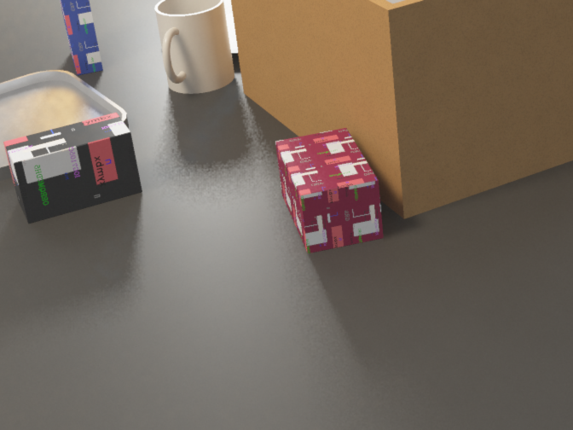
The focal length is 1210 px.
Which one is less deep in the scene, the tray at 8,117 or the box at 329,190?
The box is the nearer one.
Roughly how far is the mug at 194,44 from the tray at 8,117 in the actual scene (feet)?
Just about 0.8 feet.
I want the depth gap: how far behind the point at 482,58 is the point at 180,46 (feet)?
I'd say 1.2 feet.
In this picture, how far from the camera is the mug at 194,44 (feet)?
That's 5.0 feet.
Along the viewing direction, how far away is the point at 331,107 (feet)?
Approximately 4.2 feet.
